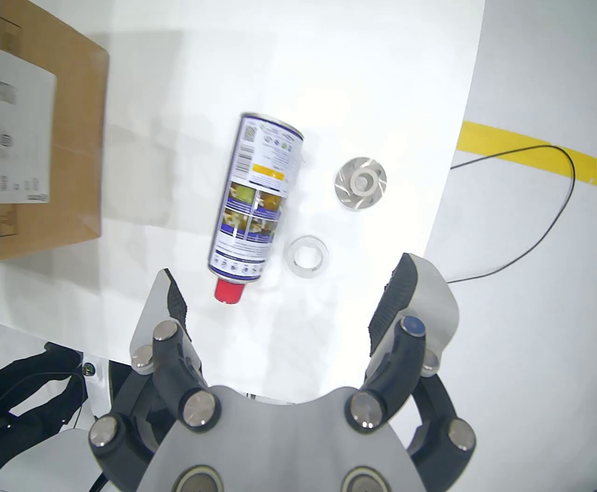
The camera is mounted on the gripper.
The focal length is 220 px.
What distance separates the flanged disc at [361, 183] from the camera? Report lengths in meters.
0.270 meters
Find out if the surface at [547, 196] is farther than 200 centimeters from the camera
no
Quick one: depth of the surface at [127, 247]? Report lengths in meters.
0.313 meters
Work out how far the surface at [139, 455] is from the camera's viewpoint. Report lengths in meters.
0.060 meters
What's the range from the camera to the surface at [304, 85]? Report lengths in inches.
10.1 inches
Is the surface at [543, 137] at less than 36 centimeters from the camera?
no
